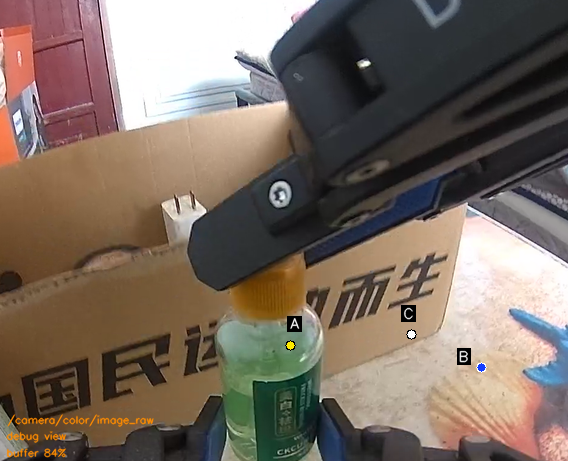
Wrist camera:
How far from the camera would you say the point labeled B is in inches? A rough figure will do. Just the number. 10
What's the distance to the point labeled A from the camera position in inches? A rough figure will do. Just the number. 4
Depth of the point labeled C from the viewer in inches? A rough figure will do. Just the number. 11
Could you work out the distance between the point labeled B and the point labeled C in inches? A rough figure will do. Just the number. 2
